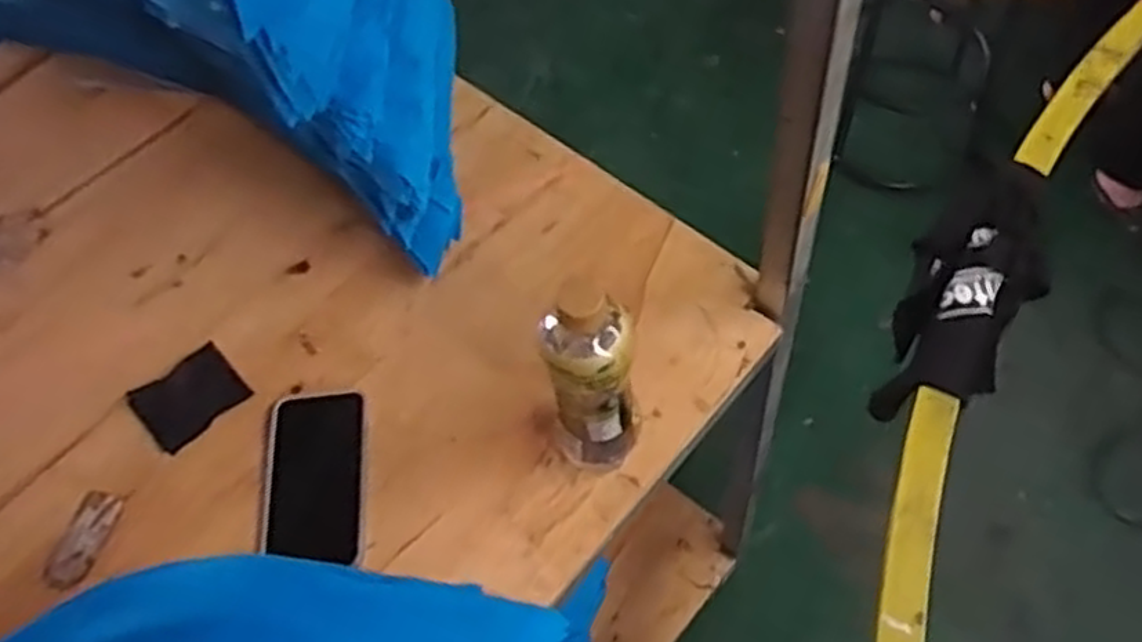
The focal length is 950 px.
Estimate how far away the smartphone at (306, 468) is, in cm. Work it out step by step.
Opposite edges: (321, 395), (309, 560)
True span across the line of sight ≈ 12.7 cm
Span in pixels = √((321 - 309)² + (560 - 395)²) = 165 px
Distance from the camera = focal length × true span / span in pixels = 950 × 12.7 / 165 = 73.1 cm
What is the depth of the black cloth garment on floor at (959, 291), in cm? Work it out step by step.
Opposite edges: (1027, 168), (873, 417)
True span across the line of sight ≈ 32.3 cm
Span in pixels = √((1027 - 873)² + (417 - 168)²) = 293 px
Distance from the camera = focal length × true span / span in pixels = 950 × 32.3 / 293 = 104.7 cm
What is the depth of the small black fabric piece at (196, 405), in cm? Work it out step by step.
Opposite edges: (144, 429), (230, 364)
True span across the line of sight ≈ 8.7 cm
Span in pixels = √((230 - 144)² + (429 - 364)²) = 108 px
Distance from the camera = focal length × true span / span in pixels = 950 × 8.7 / 108 = 76.5 cm
